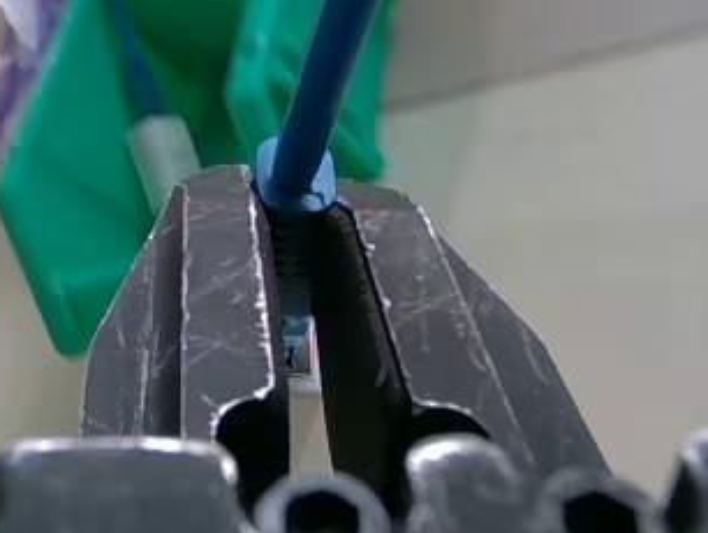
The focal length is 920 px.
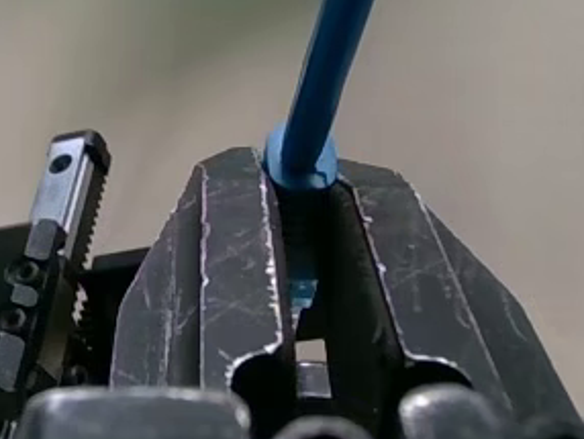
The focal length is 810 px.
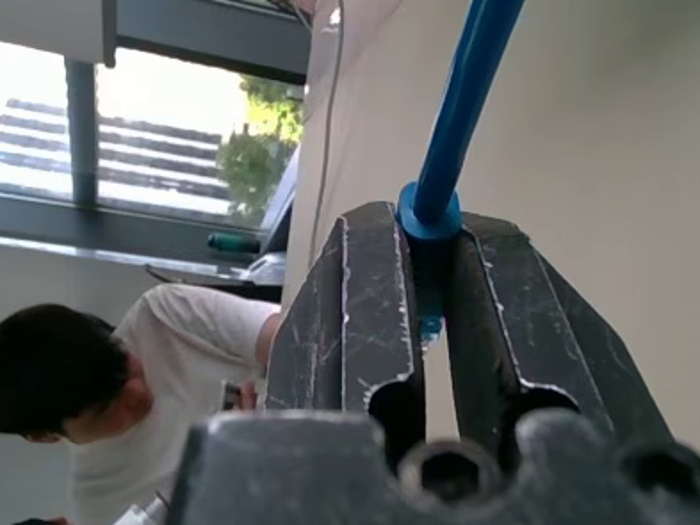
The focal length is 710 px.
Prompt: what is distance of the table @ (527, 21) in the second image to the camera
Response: about 18.9 centimeters

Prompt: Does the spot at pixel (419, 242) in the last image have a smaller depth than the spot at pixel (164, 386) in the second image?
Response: nope

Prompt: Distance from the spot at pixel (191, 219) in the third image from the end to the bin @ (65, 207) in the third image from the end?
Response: about 24.7 centimeters

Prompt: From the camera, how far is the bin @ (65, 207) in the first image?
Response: about 31.2 centimeters

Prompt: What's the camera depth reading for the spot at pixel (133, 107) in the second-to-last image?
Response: about 28.4 centimeters

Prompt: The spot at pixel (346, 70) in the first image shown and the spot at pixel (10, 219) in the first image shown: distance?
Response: about 24.1 centimeters

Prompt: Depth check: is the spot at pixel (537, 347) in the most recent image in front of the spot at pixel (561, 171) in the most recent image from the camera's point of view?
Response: yep

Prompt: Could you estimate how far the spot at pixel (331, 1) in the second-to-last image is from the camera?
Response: about 7.9 centimeters

